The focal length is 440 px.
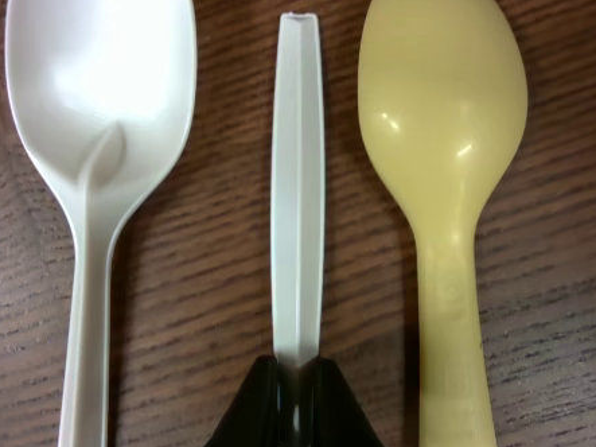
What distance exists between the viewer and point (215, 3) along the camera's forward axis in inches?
3.62

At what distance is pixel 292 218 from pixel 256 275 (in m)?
0.01

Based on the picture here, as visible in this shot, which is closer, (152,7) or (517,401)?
(152,7)

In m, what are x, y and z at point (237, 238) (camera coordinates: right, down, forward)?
(-0.013, 0.003, 0.096)

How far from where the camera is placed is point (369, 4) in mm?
93

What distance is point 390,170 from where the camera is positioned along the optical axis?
86mm

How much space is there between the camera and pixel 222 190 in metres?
0.10

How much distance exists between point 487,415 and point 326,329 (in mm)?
40

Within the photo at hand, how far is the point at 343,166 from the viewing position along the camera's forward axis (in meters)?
0.10

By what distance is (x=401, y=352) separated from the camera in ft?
0.33

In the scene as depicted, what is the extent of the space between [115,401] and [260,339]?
0.118ft

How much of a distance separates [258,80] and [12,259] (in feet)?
0.22

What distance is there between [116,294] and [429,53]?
0.08 meters

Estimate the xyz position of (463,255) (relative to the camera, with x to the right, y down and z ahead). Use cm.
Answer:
(3.4, 0.6, 9.0)

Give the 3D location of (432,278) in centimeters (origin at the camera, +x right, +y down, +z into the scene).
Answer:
(2.8, 1.1, 9.1)

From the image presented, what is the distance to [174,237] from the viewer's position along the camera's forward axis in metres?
0.10

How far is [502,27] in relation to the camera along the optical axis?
85 mm

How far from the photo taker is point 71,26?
82 mm
